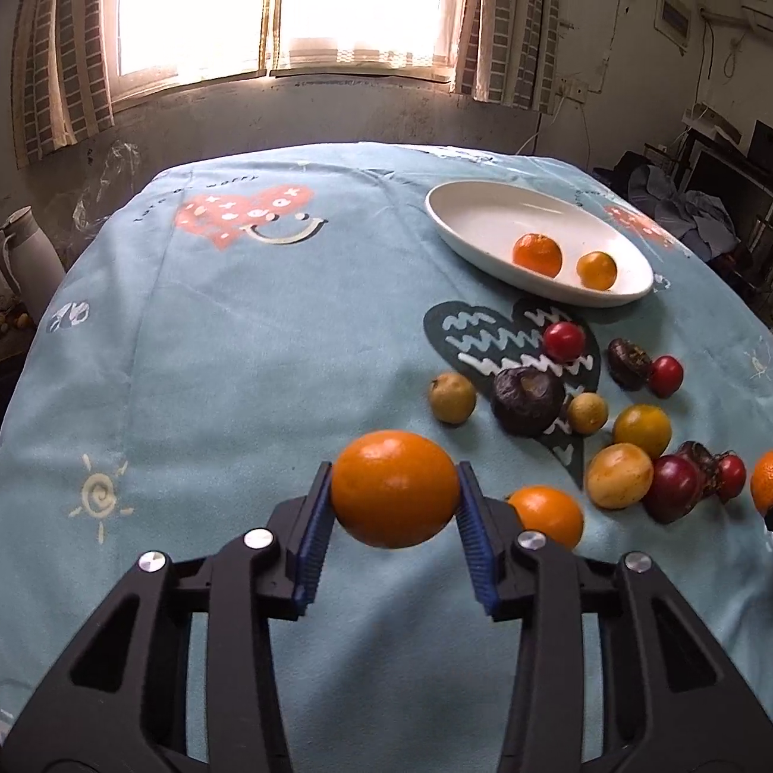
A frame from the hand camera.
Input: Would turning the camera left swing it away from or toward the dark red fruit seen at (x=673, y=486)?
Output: Away from.
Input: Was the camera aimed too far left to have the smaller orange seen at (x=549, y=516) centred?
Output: Yes.
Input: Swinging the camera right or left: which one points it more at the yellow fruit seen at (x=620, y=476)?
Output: Right.
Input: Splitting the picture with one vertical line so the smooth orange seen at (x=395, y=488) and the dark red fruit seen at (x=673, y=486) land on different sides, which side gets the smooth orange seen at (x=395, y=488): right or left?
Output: Left.
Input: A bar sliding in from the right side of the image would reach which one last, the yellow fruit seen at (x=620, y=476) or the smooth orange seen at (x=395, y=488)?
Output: The smooth orange.
